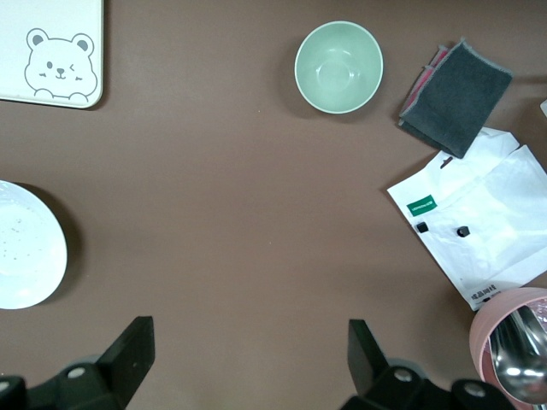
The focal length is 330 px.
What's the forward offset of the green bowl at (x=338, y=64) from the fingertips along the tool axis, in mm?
355 millimeters.
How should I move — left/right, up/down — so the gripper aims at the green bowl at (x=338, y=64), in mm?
108 millimeters to the right, 232 millimeters up.
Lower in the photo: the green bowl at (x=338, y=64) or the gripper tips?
The gripper tips.
